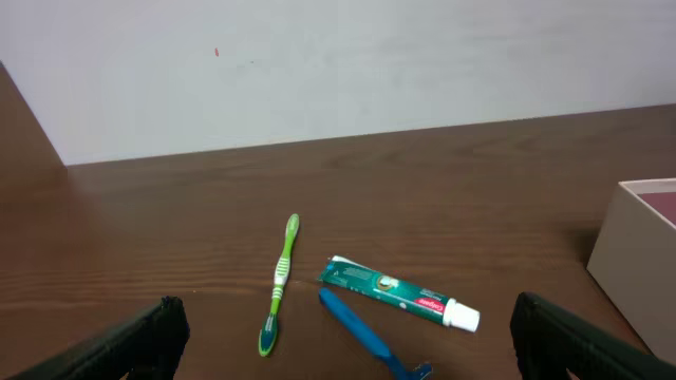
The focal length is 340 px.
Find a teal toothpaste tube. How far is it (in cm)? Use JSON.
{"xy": [345, 273], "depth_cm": 31.6}
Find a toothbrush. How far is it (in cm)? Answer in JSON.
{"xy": [268, 331], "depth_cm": 27.4}
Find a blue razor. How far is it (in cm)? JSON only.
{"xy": [339, 309], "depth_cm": 28.0}
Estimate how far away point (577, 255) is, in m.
0.32
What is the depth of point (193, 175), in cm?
55.0
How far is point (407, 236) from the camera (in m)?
0.37
